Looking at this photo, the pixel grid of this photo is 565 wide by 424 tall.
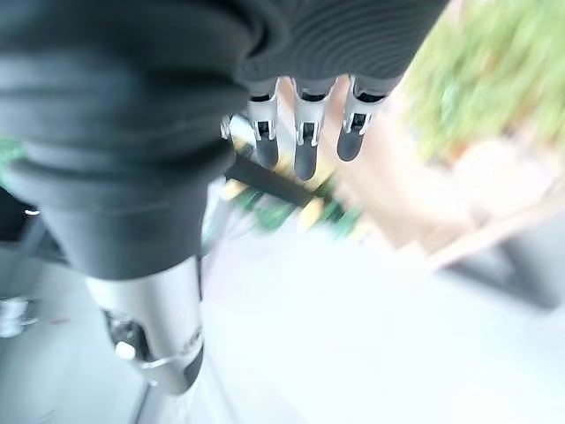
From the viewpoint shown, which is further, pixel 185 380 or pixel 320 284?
pixel 320 284

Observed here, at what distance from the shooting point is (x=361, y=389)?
2.011 ft

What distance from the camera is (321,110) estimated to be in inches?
6.59

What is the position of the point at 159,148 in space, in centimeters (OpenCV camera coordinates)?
(-2.2, -1.6, 5.7)

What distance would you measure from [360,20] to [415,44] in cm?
2.6

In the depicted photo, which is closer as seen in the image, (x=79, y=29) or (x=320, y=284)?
(x=79, y=29)

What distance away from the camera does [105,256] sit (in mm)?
71

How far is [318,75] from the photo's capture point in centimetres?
9.1

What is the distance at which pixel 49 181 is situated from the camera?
0.182ft

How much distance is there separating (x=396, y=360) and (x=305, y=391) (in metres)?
0.254

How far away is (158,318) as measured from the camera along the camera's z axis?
0.090 m

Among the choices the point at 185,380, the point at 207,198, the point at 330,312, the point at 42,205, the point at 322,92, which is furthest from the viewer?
the point at 330,312

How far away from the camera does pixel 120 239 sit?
6.7 centimetres

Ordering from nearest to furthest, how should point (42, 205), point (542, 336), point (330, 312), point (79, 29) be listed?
point (79, 29) → point (42, 205) → point (542, 336) → point (330, 312)

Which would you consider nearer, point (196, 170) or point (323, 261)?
point (196, 170)

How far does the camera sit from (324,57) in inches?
3.19

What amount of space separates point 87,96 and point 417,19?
7.8 cm

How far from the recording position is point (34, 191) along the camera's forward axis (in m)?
0.057

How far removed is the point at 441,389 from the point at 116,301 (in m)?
0.626

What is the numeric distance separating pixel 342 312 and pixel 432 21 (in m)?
0.682

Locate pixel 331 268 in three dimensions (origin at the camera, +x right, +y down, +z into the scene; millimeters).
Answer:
(165, 113, 738)

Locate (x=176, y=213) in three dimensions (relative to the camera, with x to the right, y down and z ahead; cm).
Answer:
(-2.3, -0.3, 6.8)
